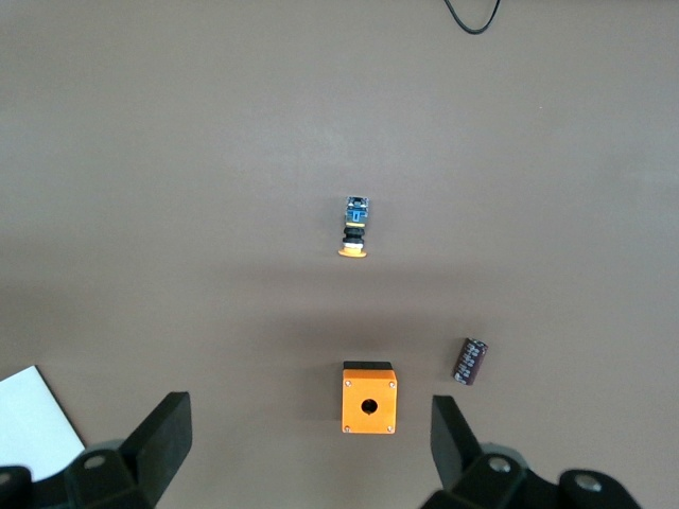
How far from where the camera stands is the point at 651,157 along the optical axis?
1.850 feet

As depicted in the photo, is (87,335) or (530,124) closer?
(530,124)

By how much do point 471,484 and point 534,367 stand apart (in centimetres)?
57.5

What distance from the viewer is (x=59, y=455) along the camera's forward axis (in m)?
0.57

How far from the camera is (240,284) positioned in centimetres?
58.9

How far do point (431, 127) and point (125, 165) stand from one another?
0.42 metres

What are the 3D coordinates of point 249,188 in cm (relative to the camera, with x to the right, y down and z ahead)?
(-12.8, -9.4, 57.0)

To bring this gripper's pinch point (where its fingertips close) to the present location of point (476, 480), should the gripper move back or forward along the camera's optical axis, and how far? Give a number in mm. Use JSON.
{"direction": "back", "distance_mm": 65}

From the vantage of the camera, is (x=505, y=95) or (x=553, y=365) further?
(x=553, y=365)

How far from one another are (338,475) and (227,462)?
6.78 inches

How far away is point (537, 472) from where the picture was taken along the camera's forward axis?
626mm

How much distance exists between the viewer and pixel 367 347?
600mm

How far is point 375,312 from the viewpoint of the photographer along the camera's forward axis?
594mm

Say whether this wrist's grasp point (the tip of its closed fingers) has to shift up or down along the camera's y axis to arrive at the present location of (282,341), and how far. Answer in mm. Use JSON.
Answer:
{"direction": "down", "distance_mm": 66}

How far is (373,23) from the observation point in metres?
0.54

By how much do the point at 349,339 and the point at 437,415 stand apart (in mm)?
465

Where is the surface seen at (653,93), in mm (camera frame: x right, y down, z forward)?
(422, -221, 553)

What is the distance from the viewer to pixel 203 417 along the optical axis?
2.021 feet

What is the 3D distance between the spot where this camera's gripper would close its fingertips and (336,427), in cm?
49.6

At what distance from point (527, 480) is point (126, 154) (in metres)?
0.61

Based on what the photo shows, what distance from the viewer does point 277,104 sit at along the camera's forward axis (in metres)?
0.56

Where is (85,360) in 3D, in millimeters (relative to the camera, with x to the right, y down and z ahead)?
(-382, 155, 605)

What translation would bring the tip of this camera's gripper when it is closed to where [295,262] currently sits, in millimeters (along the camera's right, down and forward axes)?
(-55, -51, 420)

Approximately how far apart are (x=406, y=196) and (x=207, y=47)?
1.101ft

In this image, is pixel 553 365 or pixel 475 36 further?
pixel 553 365
